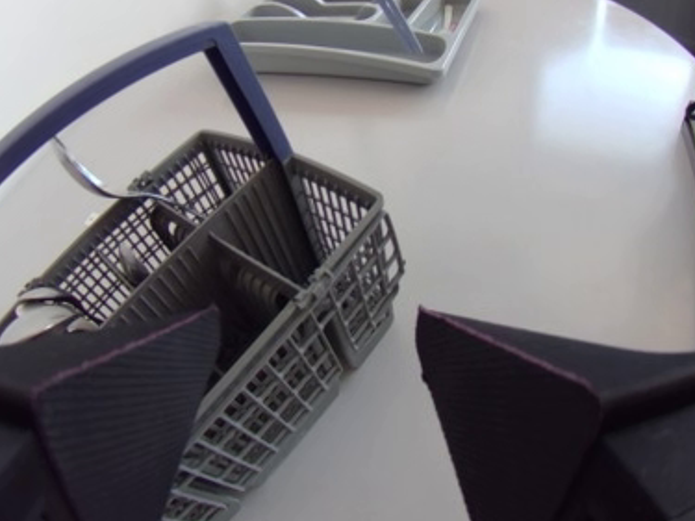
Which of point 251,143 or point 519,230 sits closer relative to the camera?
point 251,143

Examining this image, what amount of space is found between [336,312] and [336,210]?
61 mm

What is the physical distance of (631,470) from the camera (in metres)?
0.034

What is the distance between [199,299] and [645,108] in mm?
489

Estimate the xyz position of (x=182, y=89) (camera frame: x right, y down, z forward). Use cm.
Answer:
(-25.0, -25.5, 56.4)

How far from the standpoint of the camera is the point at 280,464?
242 mm

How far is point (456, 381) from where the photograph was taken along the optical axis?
85 millimetres

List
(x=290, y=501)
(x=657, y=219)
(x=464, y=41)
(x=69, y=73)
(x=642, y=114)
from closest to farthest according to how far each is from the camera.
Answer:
(x=290, y=501), (x=657, y=219), (x=642, y=114), (x=464, y=41), (x=69, y=73)

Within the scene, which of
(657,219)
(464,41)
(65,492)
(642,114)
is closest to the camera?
(65,492)

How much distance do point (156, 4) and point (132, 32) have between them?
0.088 meters

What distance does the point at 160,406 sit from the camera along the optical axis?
0.223 ft

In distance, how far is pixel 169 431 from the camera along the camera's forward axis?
0.072 metres

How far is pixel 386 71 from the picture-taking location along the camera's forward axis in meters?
0.449

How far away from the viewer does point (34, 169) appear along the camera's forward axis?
529 mm

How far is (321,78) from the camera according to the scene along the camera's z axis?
19.69 inches

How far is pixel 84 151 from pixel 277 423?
53.0cm

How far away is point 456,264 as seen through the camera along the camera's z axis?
0.308 metres

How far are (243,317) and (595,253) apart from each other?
0.262 m

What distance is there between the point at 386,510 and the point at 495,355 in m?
0.197

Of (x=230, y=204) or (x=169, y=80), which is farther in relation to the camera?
(x=169, y=80)

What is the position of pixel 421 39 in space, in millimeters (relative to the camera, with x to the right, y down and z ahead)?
(97, -272, 468)

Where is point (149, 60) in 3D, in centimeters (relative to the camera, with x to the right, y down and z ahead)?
(-7.6, -7.6, 13.5)

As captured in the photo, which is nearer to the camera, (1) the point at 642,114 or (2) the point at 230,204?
(2) the point at 230,204
